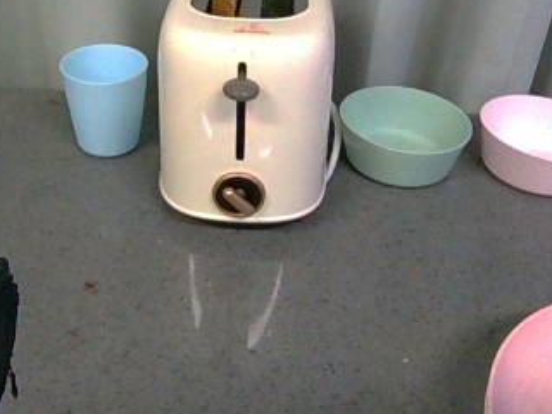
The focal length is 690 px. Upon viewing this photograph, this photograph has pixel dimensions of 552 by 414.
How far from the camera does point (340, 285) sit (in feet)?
1.691

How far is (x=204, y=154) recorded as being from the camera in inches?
19.81

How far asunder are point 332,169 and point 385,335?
0.168 m

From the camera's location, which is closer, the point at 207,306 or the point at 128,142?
the point at 207,306

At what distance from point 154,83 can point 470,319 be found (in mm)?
397

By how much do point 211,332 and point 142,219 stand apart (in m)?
0.133

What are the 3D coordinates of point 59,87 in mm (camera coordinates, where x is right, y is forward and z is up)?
(-237, 732, 131)

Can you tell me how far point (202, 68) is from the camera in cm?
46.3

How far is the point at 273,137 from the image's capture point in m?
0.492

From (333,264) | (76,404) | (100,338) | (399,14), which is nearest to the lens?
(76,404)

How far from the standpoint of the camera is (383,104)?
0.691 meters

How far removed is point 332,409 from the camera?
16.83 inches

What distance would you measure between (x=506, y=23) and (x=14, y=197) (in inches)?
19.17

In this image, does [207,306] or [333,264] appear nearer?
[207,306]

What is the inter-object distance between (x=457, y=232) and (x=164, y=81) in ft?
0.877

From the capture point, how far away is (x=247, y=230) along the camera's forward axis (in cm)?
56.0

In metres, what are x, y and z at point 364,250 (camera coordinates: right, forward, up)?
(0.069, 0.550, -0.033)

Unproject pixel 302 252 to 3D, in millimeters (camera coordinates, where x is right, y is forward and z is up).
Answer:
(20, 543, -35)

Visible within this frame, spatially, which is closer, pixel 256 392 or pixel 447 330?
pixel 256 392

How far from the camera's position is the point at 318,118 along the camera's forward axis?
504mm

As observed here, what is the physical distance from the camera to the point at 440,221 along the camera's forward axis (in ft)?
1.918

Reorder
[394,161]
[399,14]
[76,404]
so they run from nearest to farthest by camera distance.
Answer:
1. [76,404]
2. [394,161]
3. [399,14]

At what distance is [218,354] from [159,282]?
0.079 m
